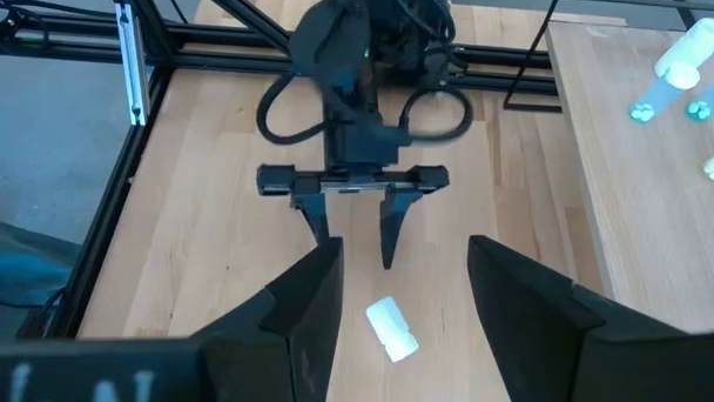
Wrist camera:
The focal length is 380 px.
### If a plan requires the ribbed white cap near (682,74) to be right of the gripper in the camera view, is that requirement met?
yes

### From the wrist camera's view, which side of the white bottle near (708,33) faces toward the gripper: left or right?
left

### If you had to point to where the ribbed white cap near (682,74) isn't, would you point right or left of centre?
left

